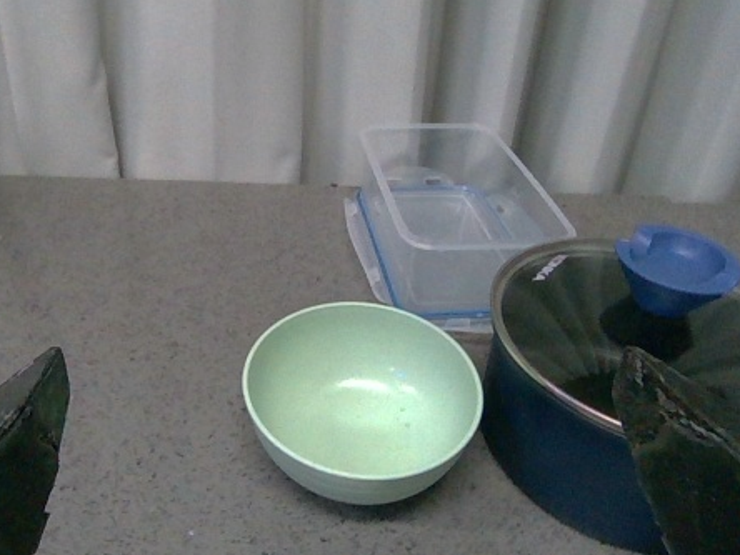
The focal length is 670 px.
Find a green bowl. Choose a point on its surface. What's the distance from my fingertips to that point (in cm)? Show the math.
Where the fingertips would meet: at (325, 363), depth: about 10.0 cm
Green bowl: at (362, 397), depth: about 44.0 cm
Forward = object depth - fingertip depth = 44.0 - 10.0 = 34.0 cm
Right of the fingertips: about 5.1 cm
Down from the fingertips: about 9.9 cm
Straight-line distance = sqrt(forward^2 + right^2 + down^2) = sqrt(34.0^2 + 5.1^2 + 9.9^2) = 35.8 cm
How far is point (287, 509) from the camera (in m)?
0.379
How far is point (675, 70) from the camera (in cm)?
65.3
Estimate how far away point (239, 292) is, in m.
0.552
